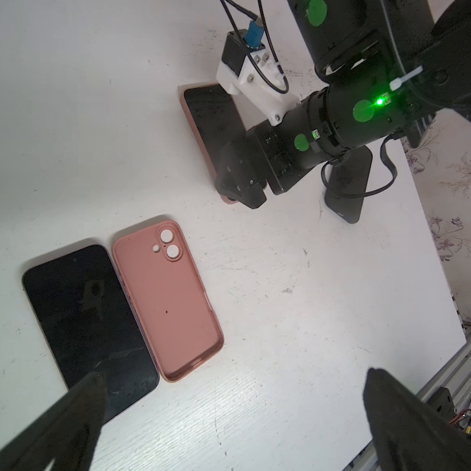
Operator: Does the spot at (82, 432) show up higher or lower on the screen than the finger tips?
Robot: Lower.
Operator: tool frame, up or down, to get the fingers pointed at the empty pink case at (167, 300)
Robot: Down.
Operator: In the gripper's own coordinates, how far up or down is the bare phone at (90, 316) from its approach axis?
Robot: 3.6 inches down.
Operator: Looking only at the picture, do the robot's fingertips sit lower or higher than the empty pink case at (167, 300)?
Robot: Lower.
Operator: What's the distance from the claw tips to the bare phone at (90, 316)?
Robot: 8.3 inches.
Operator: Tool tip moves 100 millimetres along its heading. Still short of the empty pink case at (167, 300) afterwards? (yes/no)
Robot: Yes.
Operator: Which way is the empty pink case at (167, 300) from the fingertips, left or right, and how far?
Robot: 3.0 inches left.
